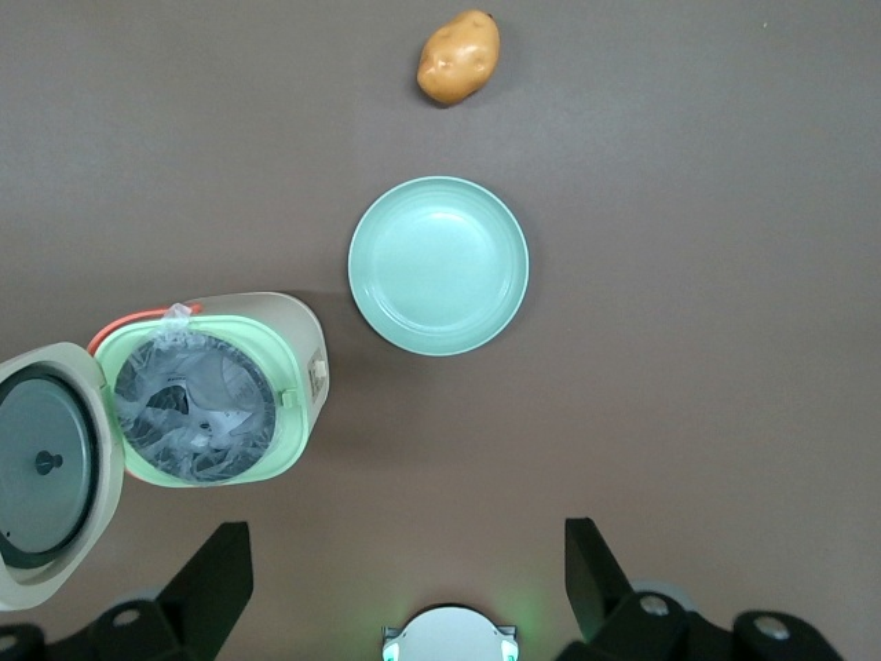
Operator: How wide must the gripper open to fit around the plate? Give it in centimetres.
Robot: approx. 19.8 cm
Operator: Depth estimate for the plate, please. Give it in centimetres.
Robot: approx. 60.0 cm
